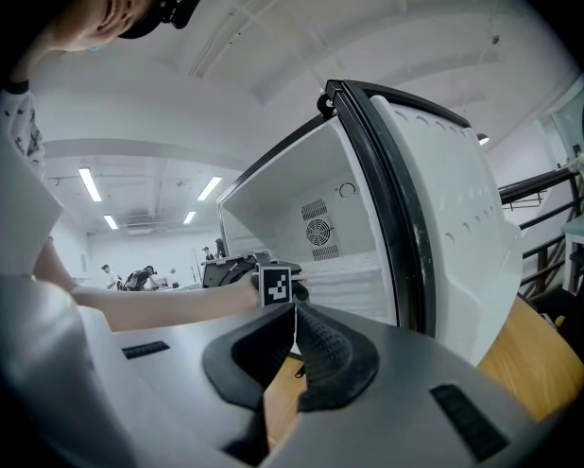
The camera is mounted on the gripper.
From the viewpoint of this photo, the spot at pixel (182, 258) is 386.9 cm away.
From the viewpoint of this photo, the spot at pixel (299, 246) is 48.5 cm away.
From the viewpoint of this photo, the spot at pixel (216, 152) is 129.0 cm away.
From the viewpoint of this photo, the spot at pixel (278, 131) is 224.0 cm away.
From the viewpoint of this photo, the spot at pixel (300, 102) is 208.1 cm away.
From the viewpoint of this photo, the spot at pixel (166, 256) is 351.2 cm away.
